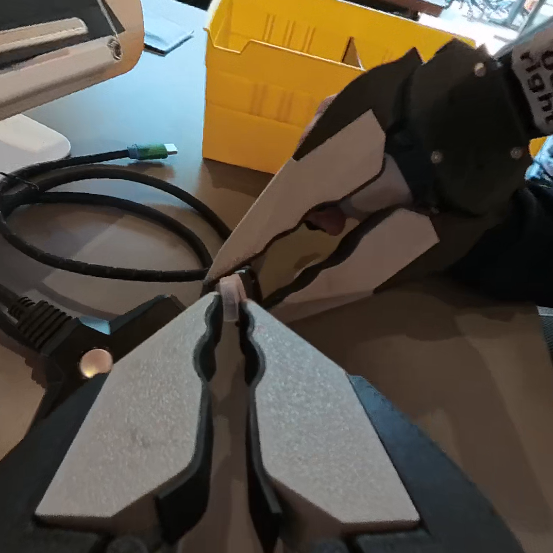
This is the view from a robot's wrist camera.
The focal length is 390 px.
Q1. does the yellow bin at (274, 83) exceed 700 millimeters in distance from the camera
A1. No

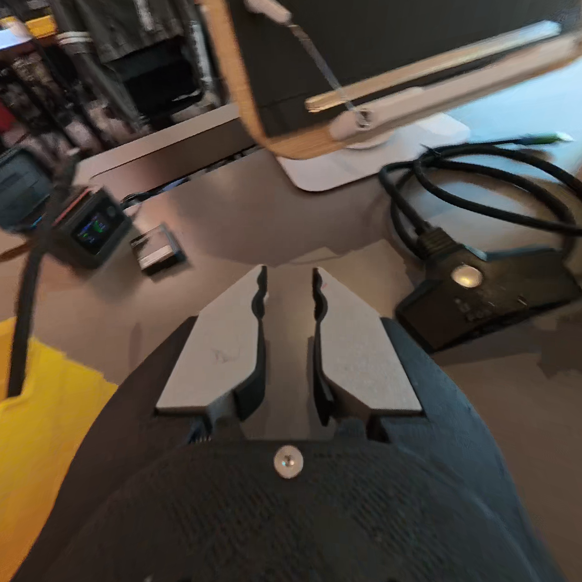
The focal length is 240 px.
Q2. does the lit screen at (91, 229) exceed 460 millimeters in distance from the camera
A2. No

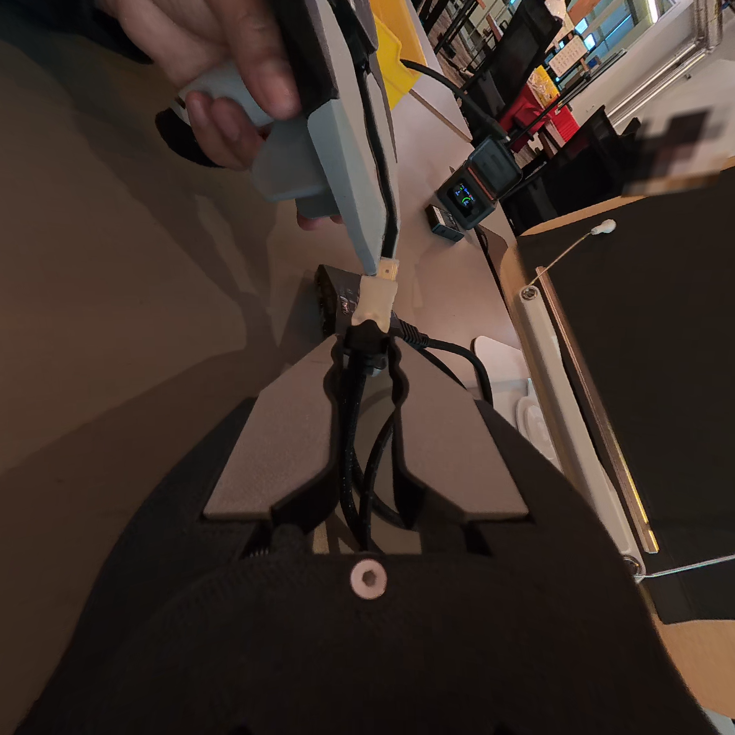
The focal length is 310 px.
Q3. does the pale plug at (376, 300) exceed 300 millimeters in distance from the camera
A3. No

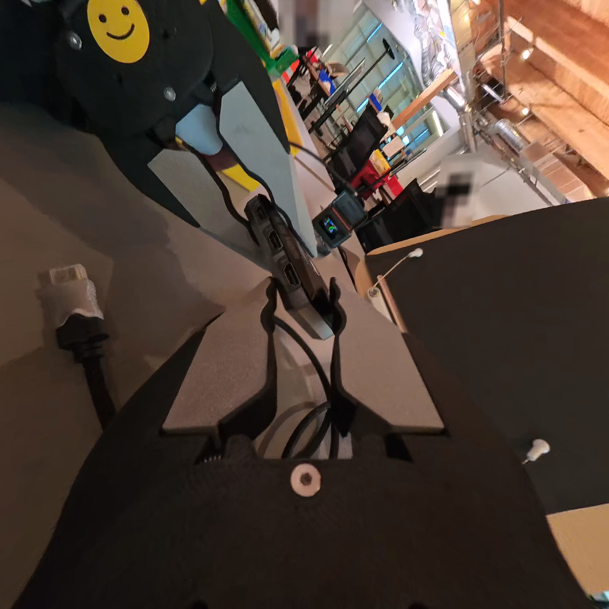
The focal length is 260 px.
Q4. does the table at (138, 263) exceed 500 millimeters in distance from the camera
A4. No

